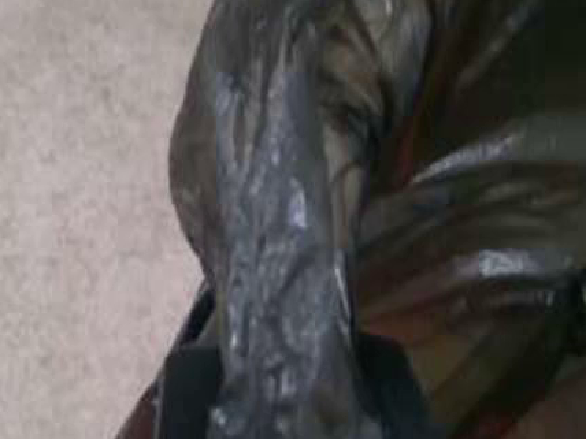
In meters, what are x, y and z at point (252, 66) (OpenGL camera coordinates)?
(-0.008, 0.021, -0.124)

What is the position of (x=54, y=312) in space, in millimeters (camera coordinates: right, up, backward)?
(-203, -58, -545)

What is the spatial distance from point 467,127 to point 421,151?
0.014 m

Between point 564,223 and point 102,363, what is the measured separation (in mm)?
415

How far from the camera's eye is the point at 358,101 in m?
0.128

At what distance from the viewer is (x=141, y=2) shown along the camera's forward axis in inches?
32.37

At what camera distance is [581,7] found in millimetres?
167

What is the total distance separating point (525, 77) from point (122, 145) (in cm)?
55.6

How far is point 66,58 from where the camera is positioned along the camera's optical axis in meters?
0.728

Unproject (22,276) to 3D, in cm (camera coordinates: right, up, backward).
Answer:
(-23.4, -3.6, -55.5)

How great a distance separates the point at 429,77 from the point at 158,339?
44.5cm

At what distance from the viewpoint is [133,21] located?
79.6 centimetres

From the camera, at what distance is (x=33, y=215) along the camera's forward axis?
594mm

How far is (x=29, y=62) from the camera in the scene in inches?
27.77

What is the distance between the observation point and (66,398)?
504 mm

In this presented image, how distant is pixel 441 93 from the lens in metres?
0.161

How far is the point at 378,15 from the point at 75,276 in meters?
0.489

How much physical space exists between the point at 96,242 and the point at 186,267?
0.085 m
